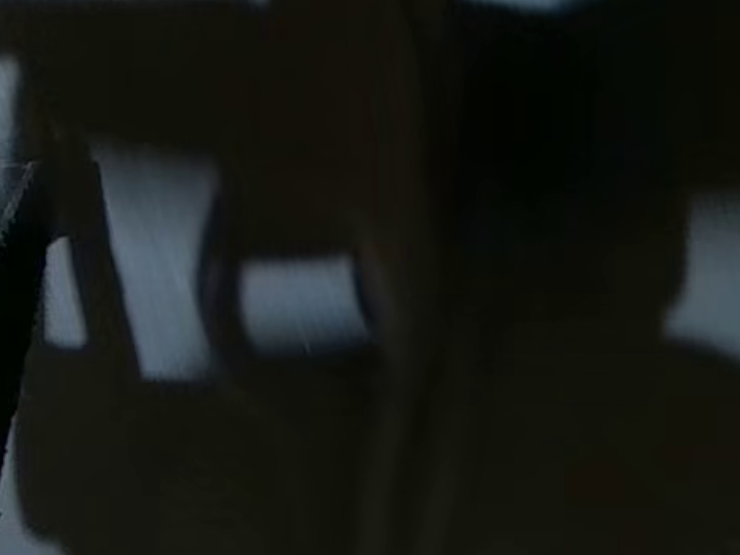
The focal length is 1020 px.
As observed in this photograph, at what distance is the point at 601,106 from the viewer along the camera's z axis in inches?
5.23

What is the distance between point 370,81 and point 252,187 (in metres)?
0.020

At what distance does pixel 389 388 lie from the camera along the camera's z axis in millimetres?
140

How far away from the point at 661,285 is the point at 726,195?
0.014 meters

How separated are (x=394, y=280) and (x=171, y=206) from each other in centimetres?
3.0

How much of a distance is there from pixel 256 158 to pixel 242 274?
0.015 m

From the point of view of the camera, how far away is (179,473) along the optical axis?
0.145 m

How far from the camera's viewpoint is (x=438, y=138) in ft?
0.437

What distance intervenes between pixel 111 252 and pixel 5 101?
2.3 centimetres

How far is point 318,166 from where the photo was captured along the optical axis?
132 millimetres

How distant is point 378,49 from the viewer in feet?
0.424

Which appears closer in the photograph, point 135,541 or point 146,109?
point 146,109

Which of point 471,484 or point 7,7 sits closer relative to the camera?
point 7,7

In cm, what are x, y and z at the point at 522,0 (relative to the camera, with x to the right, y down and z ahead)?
(1.9, -3.5, 12.8)

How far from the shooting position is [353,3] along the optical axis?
12.6cm

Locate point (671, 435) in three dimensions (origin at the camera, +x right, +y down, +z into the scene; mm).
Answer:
(42, 22, 144)

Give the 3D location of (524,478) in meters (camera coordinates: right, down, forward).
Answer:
(0.022, 0.028, 0.145)

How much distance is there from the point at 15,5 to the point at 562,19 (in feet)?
0.225

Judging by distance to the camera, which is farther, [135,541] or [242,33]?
[135,541]

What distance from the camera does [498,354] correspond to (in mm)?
138

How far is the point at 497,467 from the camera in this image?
14.4cm
